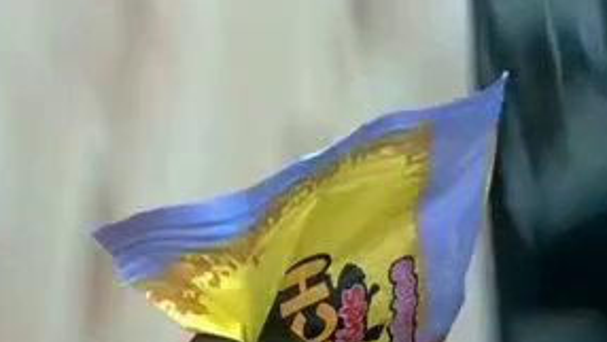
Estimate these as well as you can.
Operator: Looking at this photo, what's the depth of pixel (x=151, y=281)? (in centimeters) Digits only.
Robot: 9.9
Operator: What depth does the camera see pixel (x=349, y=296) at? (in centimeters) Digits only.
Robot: 11.3
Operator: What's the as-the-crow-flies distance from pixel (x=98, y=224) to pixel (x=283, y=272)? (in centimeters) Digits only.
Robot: 20.1
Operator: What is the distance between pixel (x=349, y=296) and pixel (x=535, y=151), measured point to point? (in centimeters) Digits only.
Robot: 36.9
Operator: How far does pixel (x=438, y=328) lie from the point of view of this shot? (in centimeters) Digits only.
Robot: 12.4
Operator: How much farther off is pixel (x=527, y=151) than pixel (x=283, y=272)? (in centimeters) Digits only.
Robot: 35.4
